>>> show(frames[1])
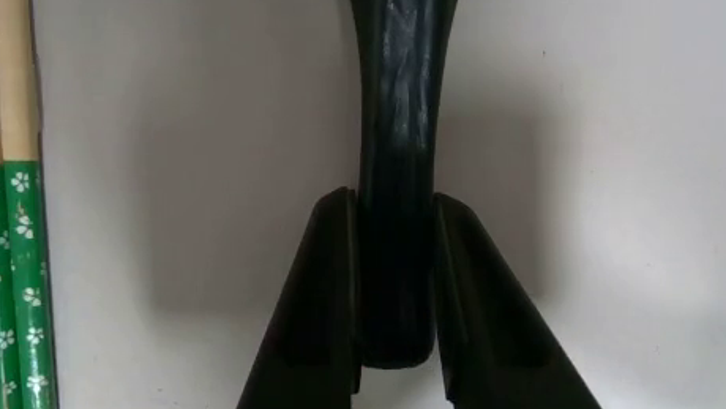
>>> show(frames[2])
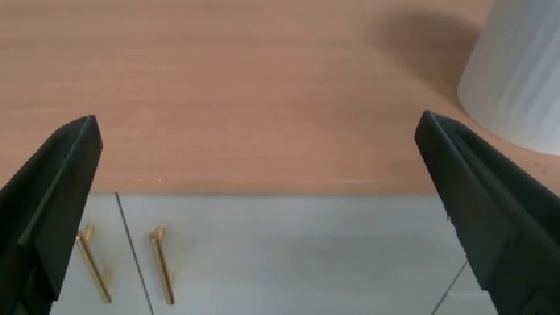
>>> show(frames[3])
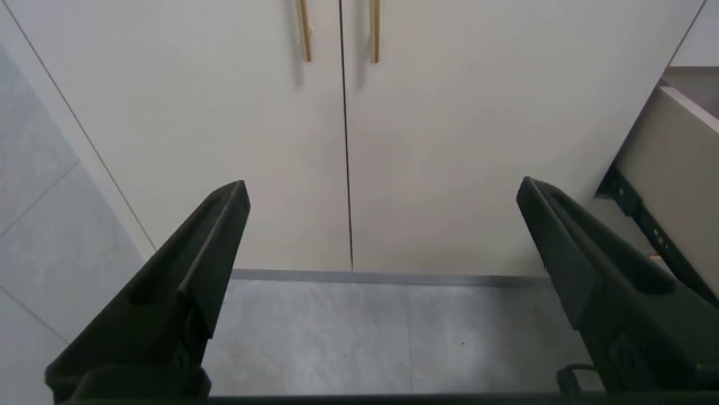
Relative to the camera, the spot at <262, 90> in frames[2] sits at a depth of 50.2 centimetres.
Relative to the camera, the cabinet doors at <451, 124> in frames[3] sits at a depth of 50.8 centimetres.
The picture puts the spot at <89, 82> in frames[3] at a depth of 48.0 centimetres.
